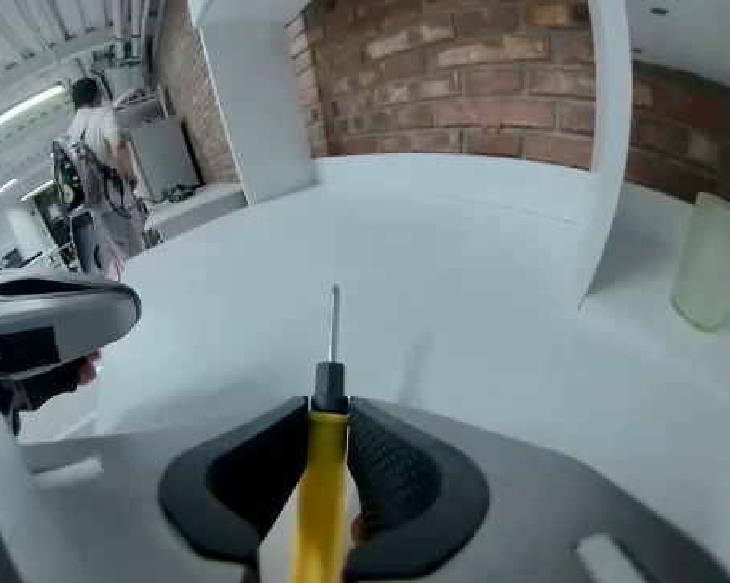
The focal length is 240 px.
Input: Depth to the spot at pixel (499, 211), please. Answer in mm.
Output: roughly 367 millimetres
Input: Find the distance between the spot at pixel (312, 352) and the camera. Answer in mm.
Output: roughly 180 millimetres
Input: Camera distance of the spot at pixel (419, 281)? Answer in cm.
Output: roughly 23.8 centimetres
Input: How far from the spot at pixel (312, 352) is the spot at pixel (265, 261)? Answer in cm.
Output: roughly 19.7 centimetres
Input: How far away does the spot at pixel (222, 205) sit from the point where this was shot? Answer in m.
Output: roughly 1.048 metres
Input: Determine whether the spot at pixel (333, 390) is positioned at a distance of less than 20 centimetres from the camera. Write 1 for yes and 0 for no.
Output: 1
